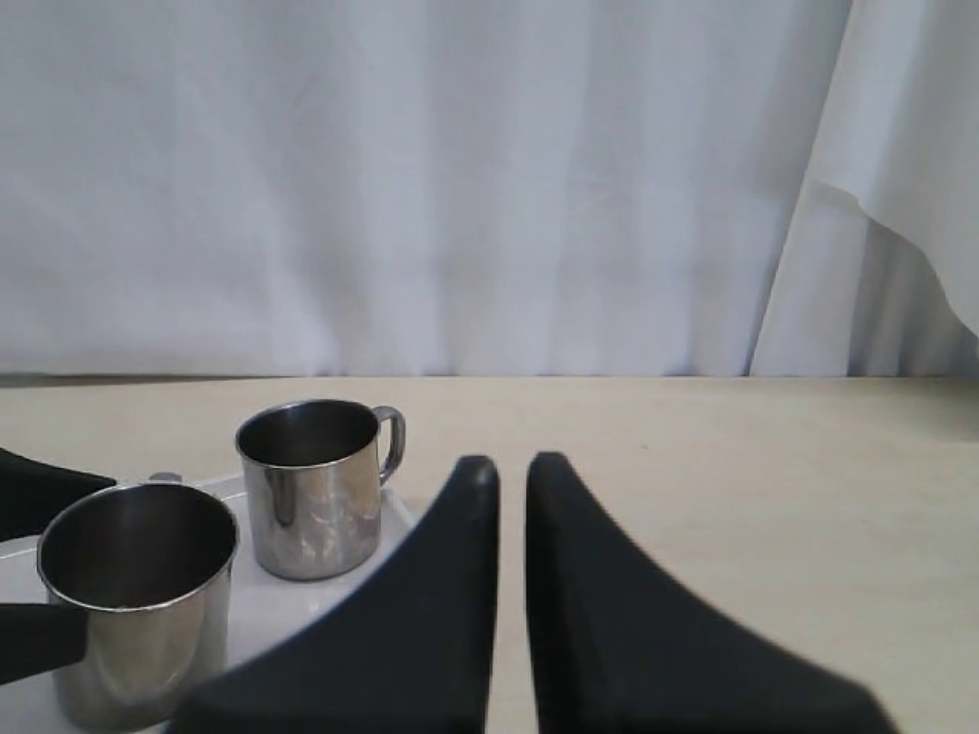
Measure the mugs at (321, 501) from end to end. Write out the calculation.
Real size: about 10.8 cm
Opposite edges: (321, 399), (321, 578)
Size in pixels = 578 - 399 = 179 px
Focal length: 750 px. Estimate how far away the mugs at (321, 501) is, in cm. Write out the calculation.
Depth = focal length * real size / size in pixels = 750 * 10.8 / 179 = 45.3 cm
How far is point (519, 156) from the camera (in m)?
0.649
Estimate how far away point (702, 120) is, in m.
0.650
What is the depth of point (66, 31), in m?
0.569
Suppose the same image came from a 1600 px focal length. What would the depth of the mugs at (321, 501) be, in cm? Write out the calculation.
Depth = focal length * real size / size in pixels = 1600 * 10.8 / 179 = 96.5 cm
